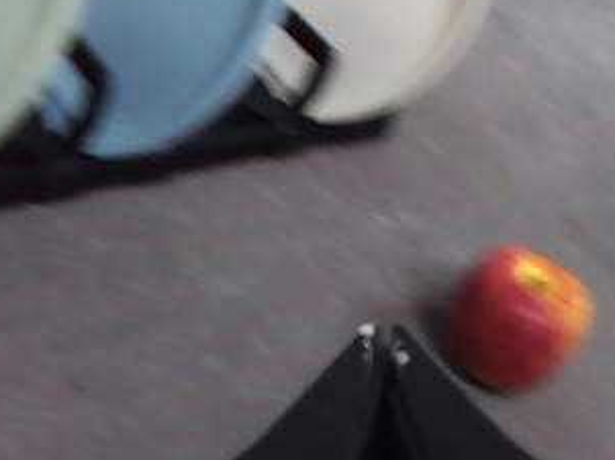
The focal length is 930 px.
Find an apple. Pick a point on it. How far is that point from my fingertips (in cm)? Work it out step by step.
Where the fingertips would meet: at (381, 358), depth: about 13.3 cm
Apple: at (519, 313), depth: about 47.6 cm
Forward = object depth - fingertip depth = 47.6 - 13.3 = 34.3 cm
Right of the fingertips: about 7.1 cm
Down from the fingertips: about 4.6 cm
Distance = sqrt(forward^2 + right^2 + down^2) = sqrt(34.3^2 + 7.1^2 + 4.6^2) = 35.3 cm
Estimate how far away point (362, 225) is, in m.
0.581
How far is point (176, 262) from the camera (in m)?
0.500
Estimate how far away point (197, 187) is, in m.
0.555
